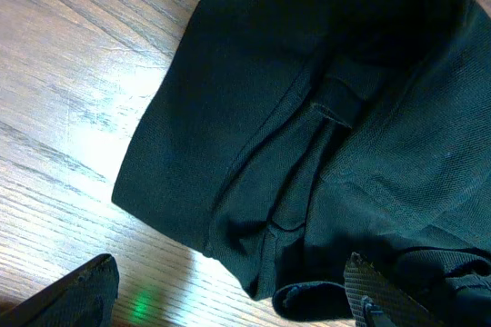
> does the tool need to go right to center on the garment @ <325, 145>
yes
> How far in the gripper's pointing direction does the garment @ <325, 145> lie beyond the fingertips?
6.7 centimeters
